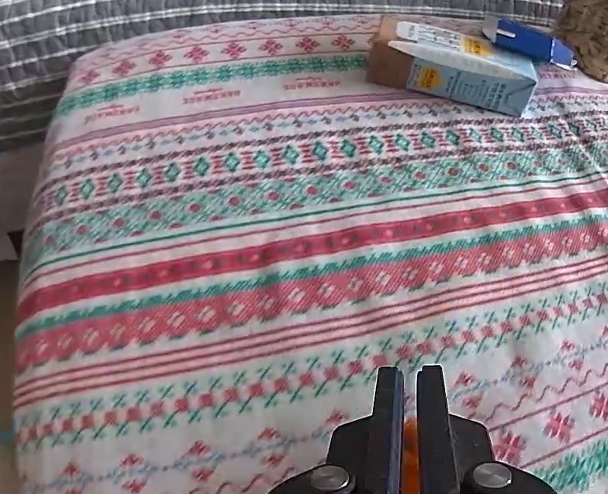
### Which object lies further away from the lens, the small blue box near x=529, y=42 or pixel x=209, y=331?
the small blue box near x=529, y=42

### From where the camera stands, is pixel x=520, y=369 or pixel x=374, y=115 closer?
pixel x=520, y=369

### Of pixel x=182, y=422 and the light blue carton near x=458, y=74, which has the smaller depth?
pixel x=182, y=422

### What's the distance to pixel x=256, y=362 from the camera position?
8.5 inches

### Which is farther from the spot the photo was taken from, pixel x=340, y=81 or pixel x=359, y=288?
pixel x=340, y=81

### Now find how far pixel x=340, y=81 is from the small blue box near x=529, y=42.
5.9 inches

